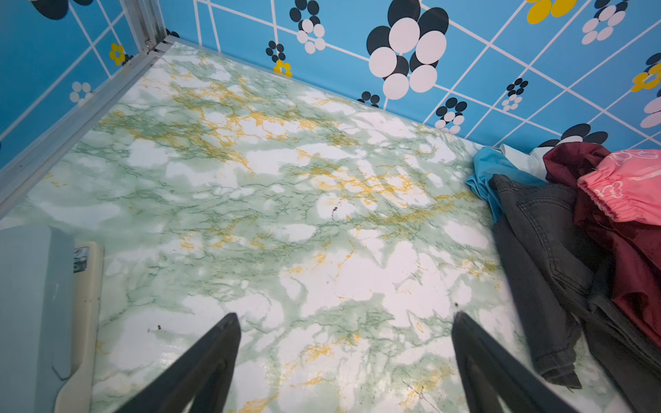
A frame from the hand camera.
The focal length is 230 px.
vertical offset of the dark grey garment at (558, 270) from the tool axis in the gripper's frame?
Down: 5.8 inches
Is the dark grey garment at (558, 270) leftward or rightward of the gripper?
Right
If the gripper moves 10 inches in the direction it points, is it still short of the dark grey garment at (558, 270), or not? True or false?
False
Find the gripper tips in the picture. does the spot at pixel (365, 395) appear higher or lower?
Lower
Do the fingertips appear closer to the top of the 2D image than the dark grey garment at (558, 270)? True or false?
False
